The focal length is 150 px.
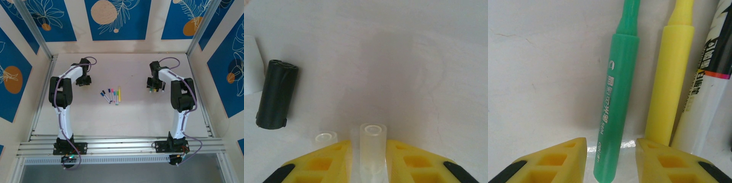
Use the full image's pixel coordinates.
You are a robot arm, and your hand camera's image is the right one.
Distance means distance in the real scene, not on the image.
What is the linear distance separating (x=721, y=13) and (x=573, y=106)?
0.094m

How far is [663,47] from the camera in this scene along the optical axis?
73mm

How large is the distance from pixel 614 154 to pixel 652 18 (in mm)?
81

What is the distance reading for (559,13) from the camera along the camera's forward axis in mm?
84

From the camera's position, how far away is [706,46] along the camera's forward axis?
2.97 inches

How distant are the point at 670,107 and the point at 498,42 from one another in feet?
0.358

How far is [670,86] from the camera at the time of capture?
76mm

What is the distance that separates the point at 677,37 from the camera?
7.1cm

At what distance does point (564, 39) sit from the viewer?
0.287 ft

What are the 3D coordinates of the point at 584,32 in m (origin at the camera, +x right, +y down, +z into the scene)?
(-0.014, -0.034, 0.086)

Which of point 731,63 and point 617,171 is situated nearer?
point 731,63

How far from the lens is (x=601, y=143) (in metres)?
0.090

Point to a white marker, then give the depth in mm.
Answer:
(707,95), 77 mm

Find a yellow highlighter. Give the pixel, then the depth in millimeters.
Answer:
(671,76), 75 millimeters

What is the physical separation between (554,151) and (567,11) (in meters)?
0.075

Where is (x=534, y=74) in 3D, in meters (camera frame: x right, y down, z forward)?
(-0.048, -0.011, 0.095)

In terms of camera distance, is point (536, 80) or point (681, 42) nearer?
point (681, 42)

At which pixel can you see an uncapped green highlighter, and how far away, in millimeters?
[617, 99], 81 millimeters

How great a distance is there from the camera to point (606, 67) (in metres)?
0.090
